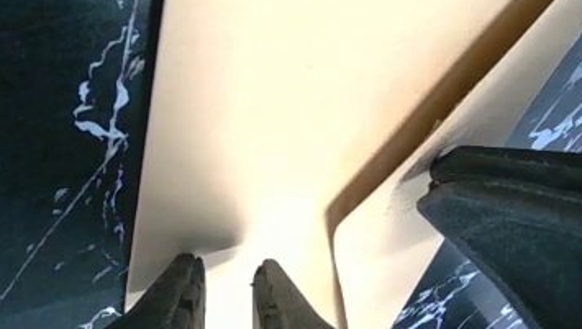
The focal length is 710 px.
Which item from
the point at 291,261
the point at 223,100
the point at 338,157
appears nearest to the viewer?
the point at 223,100

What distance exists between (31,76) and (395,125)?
83 mm

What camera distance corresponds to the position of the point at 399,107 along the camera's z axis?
145 mm

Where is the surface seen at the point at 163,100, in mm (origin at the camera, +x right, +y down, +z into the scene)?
(-19, -9, 104)

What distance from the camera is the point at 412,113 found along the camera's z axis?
151mm

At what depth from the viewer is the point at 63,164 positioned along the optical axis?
0.10 m

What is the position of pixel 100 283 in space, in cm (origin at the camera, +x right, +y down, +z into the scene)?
(-3.7, 2.3, 13.6)

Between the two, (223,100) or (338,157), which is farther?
(338,157)

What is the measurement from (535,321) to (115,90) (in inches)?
4.75

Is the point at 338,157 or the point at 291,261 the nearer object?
the point at 338,157

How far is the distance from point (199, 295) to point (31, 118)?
0.180ft

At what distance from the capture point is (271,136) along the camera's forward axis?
0.13m

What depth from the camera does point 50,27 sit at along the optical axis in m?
0.08

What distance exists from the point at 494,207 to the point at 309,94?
0.06 m

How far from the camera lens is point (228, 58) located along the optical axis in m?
0.10

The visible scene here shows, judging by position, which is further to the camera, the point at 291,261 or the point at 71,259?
the point at 291,261

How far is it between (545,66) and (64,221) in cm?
11.7

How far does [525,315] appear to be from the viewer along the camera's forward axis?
0.566ft

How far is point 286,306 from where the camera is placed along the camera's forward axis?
108 mm

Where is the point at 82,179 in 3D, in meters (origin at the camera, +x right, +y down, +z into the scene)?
(-0.032, 0.002, 0.108)

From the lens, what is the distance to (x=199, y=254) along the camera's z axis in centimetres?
14.6

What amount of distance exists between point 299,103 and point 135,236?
38 millimetres

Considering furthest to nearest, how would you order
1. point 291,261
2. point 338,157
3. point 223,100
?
point 291,261 > point 338,157 > point 223,100
